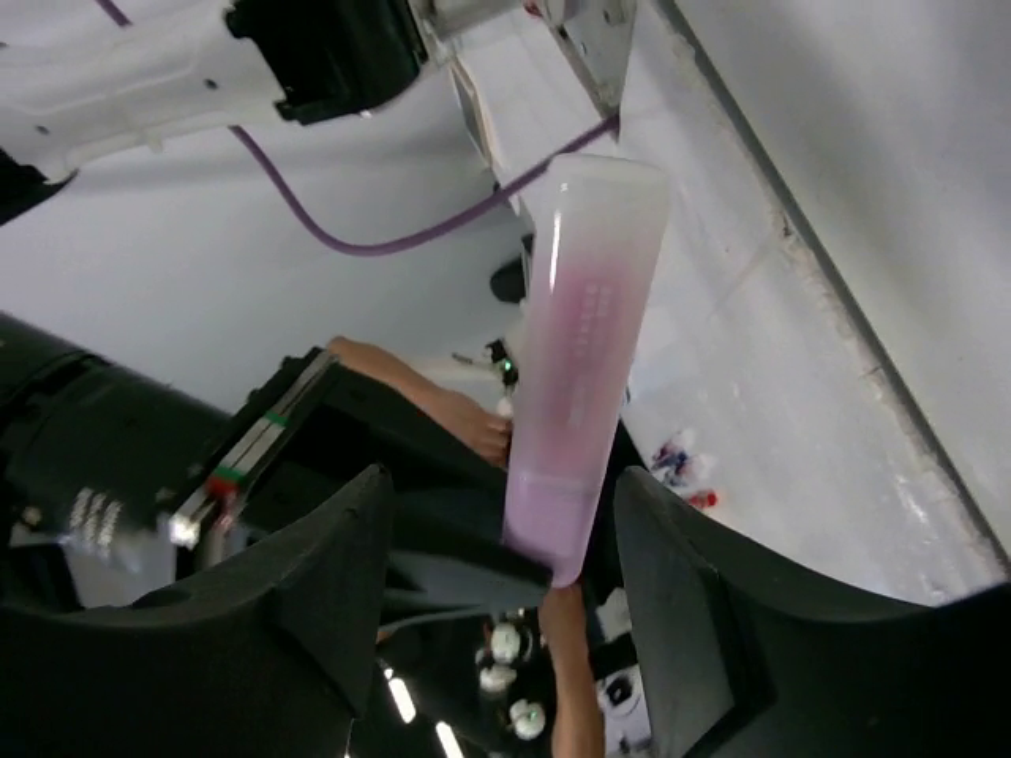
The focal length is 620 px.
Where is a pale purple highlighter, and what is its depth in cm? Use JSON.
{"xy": [602, 232], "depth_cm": 11.5}
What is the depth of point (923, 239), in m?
0.19
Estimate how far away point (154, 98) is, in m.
0.34
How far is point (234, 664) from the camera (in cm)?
6.2
